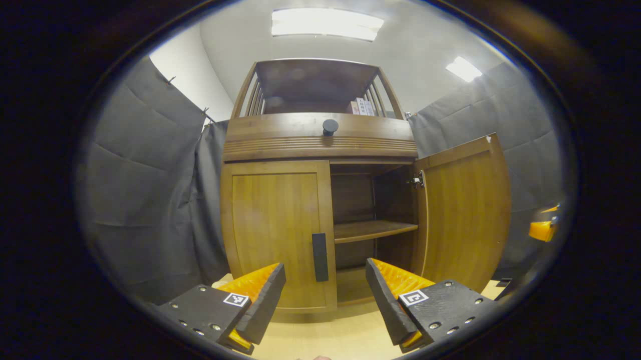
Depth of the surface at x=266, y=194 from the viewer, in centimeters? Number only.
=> 37.9
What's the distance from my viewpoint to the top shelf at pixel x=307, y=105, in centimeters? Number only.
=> 84.2
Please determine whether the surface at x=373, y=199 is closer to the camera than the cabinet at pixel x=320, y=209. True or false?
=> false
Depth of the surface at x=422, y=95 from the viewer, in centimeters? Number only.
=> 123.8
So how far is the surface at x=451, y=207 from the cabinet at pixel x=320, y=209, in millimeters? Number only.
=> 350
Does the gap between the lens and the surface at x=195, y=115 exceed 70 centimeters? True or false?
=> true
